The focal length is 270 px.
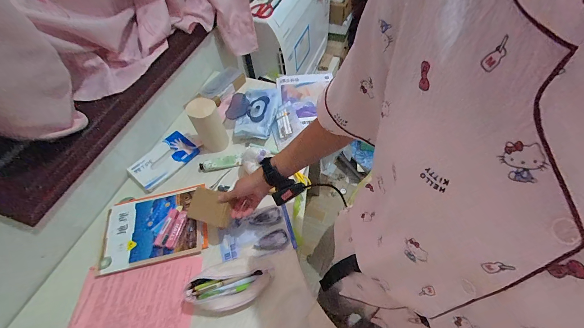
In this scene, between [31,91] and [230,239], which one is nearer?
[31,91]

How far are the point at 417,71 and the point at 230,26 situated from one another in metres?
0.910

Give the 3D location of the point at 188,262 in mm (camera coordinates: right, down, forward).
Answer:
(-255, 243, 658)

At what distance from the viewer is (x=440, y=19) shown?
0.181 metres

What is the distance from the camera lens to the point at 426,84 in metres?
0.198

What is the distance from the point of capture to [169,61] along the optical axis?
0.799 meters

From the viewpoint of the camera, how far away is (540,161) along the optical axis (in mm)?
158

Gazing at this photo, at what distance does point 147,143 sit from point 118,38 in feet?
0.969

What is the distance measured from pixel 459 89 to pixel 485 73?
1.7 centimetres

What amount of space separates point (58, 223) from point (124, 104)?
336 millimetres

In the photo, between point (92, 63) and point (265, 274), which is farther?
point (92, 63)

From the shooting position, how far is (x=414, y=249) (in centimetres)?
24.3

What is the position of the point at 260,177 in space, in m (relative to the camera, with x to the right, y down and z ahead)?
(-0.067, 0.029, 0.569)

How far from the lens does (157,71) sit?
30.46 inches

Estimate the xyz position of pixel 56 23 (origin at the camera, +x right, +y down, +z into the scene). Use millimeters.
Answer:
(-514, -306, 582)

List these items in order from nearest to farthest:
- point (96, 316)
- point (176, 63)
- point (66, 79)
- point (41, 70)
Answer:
point (41, 70)
point (66, 79)
point (96, 316)
point (176, 63)

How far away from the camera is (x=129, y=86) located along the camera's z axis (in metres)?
0.720

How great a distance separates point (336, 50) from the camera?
1741 mm

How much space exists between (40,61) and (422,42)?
24.22 inches

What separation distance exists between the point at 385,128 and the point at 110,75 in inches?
29.01

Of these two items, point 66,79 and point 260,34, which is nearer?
point 66,79

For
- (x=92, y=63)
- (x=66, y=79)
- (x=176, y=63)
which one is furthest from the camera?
(x=176, y=63)

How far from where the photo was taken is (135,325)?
0.598 m
